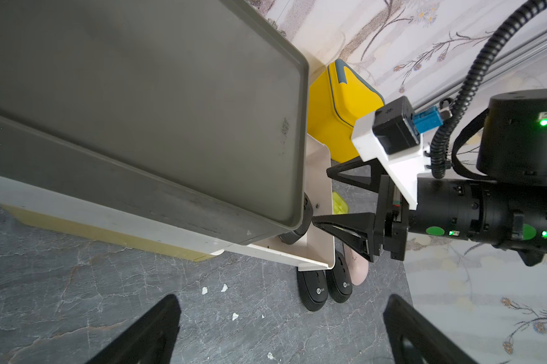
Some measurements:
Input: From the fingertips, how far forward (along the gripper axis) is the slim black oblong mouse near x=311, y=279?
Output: 21.6 centimetres
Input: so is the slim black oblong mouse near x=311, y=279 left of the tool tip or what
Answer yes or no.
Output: No
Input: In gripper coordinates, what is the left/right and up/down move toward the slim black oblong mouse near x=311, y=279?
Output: 6.0 centimetres right; 23.6 centimetres down
